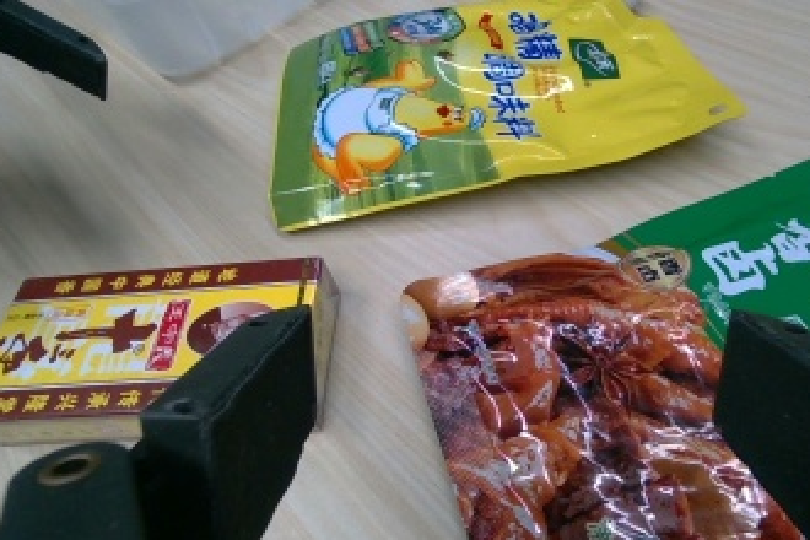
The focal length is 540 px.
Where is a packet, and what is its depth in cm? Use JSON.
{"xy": [443, 101], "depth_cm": 24.5}
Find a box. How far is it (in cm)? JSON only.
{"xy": [101, 337], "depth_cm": 18.5}
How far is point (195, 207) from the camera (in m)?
0.253
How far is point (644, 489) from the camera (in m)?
0.153
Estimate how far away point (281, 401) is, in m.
0.081
